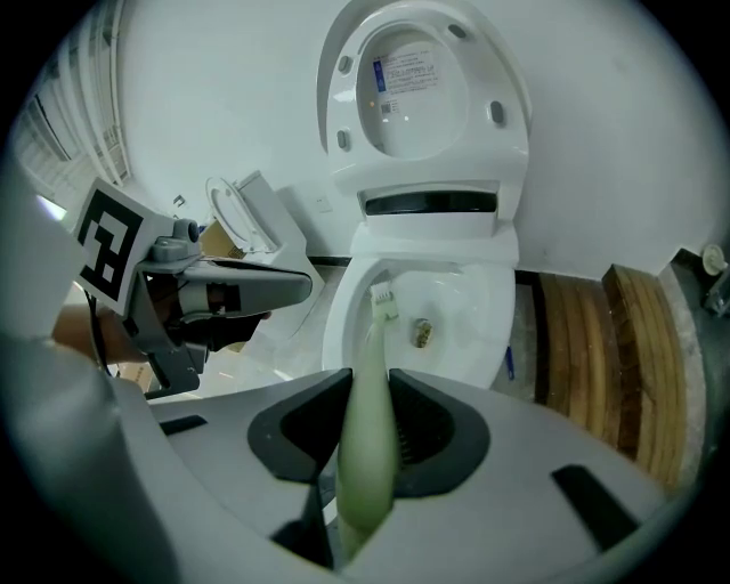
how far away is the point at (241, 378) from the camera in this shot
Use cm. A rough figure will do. 86 cm
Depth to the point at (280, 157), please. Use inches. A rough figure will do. 24 in
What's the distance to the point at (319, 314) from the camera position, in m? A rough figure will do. 0.98 m
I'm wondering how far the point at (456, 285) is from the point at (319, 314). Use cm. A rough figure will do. 77 cm
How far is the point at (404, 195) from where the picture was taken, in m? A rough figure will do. 0.37 m
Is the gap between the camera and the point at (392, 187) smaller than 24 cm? no
